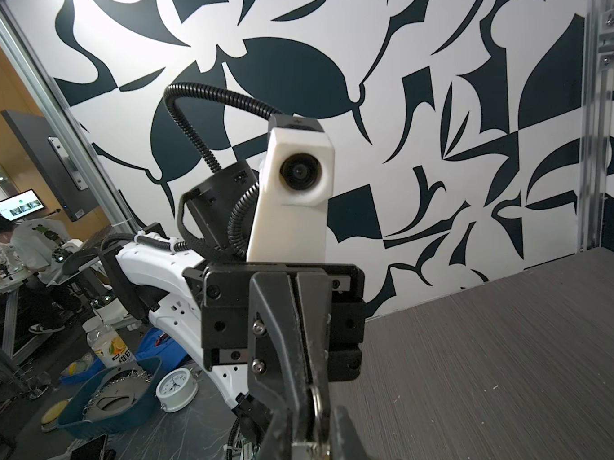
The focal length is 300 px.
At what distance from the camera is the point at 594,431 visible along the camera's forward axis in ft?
1.274

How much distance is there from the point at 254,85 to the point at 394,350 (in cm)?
58.4

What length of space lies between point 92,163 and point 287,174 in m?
0.689

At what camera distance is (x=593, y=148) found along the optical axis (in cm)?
64.3

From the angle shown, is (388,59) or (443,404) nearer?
(443,404)

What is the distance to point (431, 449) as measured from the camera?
0.437 metres

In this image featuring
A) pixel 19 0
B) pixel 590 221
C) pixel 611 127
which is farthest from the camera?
pixel 590 221

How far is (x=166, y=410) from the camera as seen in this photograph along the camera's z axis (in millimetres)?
677

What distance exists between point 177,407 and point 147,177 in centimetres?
49.4

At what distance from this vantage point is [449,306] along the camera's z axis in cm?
67.7

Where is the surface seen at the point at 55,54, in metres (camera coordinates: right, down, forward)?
(-0.475, -0.309, 0.597)

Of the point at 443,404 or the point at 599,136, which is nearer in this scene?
the point at 443,404

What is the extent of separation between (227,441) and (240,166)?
0.548 meters

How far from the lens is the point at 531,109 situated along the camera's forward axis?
0.637 m

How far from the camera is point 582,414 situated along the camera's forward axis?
40.9 centimetres

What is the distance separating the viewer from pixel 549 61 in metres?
0.606

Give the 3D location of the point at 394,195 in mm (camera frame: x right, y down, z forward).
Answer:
(202, -71, 699)

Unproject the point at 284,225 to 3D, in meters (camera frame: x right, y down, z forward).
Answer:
(-0.013, -0.002, 0.172)

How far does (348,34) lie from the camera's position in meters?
0.589

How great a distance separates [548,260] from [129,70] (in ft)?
3.412

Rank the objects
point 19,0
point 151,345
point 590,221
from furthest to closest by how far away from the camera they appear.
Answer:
point 151,345
point 590,221
point 19,0

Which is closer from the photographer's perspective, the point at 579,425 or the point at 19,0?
the point at 579,425

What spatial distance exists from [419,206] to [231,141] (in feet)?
1.465
